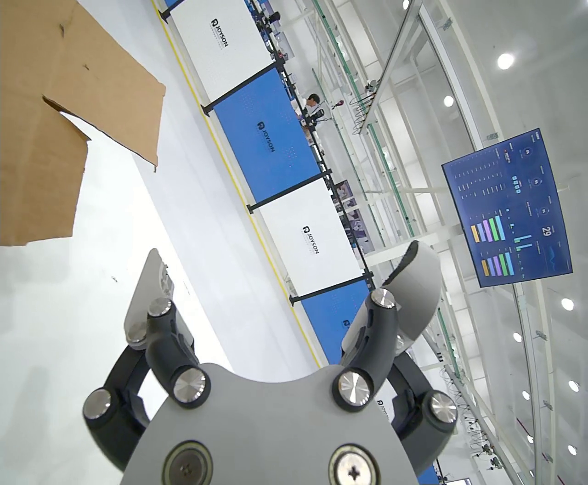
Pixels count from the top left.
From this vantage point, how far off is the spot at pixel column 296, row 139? Estimated at 2780 millimeters.
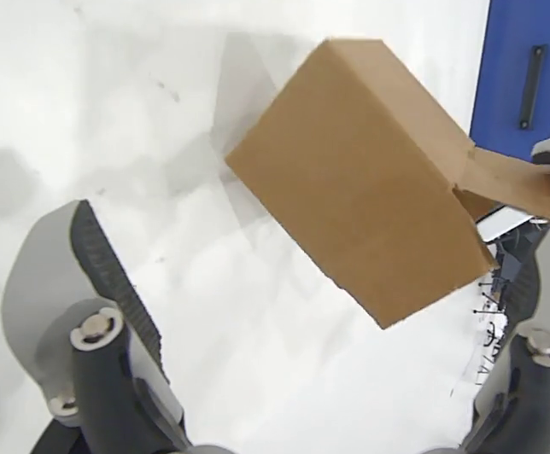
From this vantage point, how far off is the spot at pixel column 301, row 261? Estimated at 312 millimeters.
